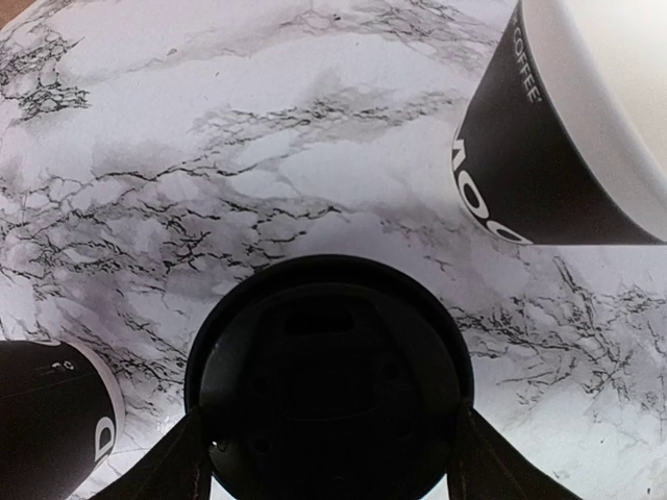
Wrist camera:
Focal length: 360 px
Pick the nearer of the surface at (87, 454) and the surface at (303, 113).
1. the surface at (87, 454) 2. the surface at (303, 113)

1

How far off is the surface at (548, 368) from whoever took this picture?
1. 25.2 cm 2. 44.9 cm 3. 14.1 cm

3

Is the surface at (246, 205) less than 30 cm from the camera?
1. No 2. Yes

2

What distance is the surface at (64, 119) from the camera at?
1. 15.9 cm 2. 31.6 cm

1

Determine whether the surface at (586, 272) is located at a distance greater than 36 cm from the camera.
1. Yes 2. No

2

distance from camera to the surface at (550, 373)?
1. 7.2 cm 2. 14.1 cm

2

